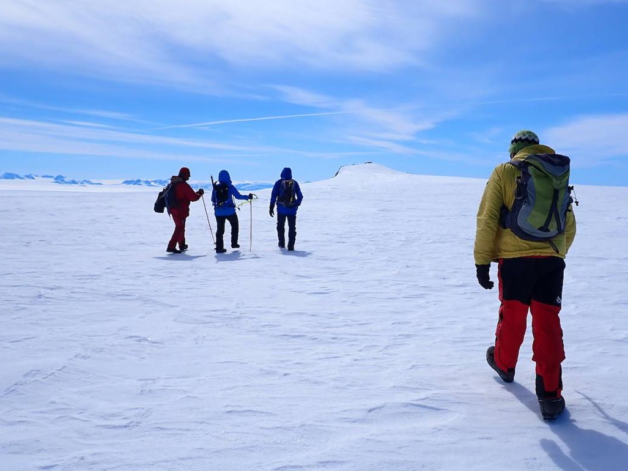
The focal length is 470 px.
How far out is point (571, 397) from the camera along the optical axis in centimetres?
387

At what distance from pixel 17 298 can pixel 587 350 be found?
7.72m

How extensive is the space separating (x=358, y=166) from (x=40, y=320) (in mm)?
62169

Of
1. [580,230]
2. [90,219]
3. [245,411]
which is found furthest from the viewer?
[90,219]

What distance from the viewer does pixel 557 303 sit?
138 inches

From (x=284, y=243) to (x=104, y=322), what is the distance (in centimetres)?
718

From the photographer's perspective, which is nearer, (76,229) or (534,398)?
(534,398)

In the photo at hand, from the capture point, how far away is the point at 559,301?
351cm

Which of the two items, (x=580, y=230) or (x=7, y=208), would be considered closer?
(x=580, y=230)

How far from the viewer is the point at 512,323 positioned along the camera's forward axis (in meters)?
3.78

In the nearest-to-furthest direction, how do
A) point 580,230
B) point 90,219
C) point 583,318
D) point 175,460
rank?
1. point 175,460
2. point 583,318
3. point 580,230
4. point 90,219

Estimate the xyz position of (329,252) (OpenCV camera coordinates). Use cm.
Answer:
(41, 44, 1231)

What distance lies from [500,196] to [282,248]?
961cm

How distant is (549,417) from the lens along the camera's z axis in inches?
136

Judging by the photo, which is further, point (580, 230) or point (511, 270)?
point (580, 230)

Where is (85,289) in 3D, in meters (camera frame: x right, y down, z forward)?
(-3.73, 0.89, 7.87)

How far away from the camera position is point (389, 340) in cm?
544

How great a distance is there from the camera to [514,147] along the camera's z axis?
378 centimetres

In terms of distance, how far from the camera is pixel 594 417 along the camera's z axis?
11.5 ft

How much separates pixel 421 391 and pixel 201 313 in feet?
11.7

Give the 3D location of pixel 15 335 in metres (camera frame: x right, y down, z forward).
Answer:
(-3.37, 1.13, 5.47)

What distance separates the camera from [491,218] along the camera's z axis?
3659 mm

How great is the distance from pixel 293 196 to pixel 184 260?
320cm
